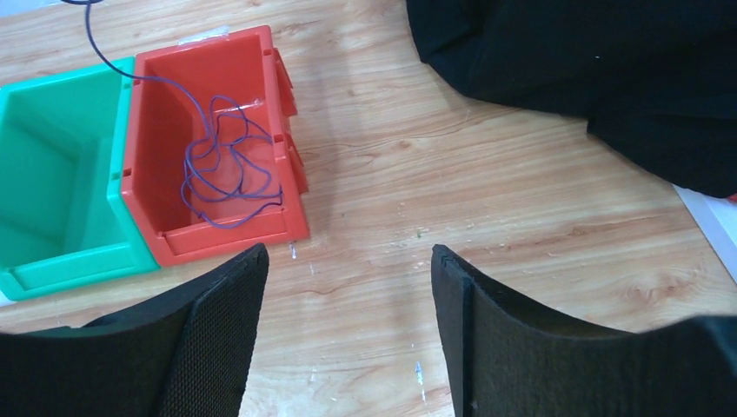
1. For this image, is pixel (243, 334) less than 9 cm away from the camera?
no
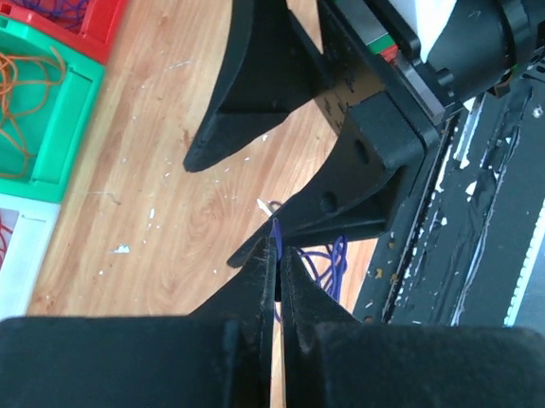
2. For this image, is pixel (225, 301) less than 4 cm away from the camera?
no
